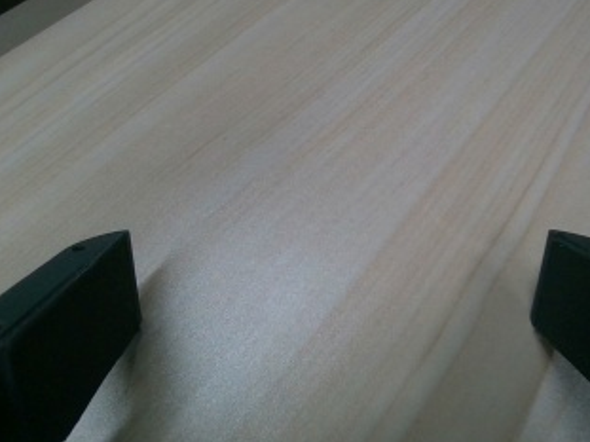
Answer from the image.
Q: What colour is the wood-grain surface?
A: It is a pale greyish beige.
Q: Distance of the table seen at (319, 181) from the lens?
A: About 0.094 m.
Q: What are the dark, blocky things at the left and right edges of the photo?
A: The gripper's fingers
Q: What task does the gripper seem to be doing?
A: No clear task can be seen, as the gripper is open over a bare surface with nothing between its fingers.
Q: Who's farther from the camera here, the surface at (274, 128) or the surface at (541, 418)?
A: The surface at (274, 128) is further.
